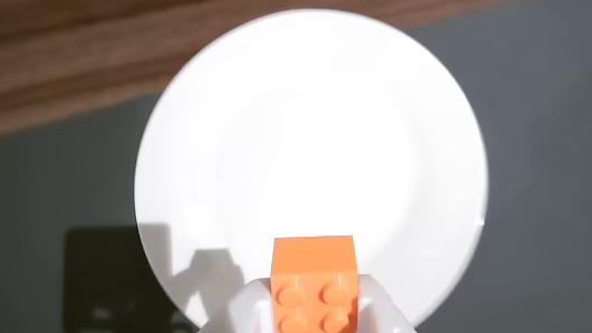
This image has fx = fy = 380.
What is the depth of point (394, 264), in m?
0.178
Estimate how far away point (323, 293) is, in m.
0.085
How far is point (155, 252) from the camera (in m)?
0.183
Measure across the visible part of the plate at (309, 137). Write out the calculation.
Real size ≈ 17.4 cm
Edge pixels: (136, 168), (486, 168)
Apparent size = 486 − 136 = 350 px
